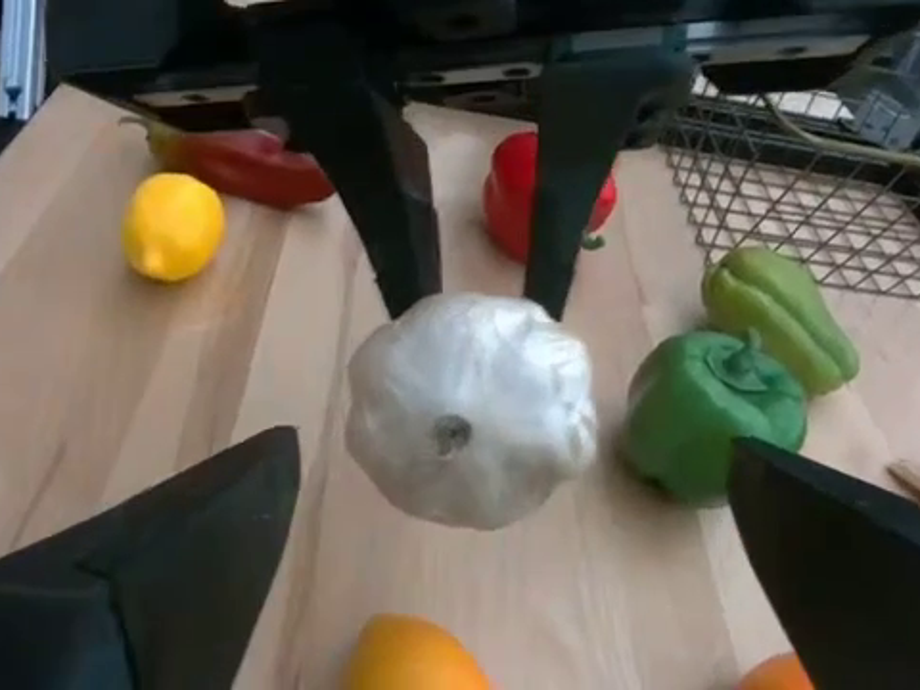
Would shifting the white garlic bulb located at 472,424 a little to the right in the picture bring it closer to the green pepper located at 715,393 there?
yes
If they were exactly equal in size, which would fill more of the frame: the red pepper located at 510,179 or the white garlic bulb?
the white garlic bulb
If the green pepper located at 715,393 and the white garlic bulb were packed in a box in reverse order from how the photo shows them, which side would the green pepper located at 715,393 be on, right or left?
left
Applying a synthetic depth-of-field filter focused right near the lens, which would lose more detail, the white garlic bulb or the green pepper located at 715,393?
the green pepper
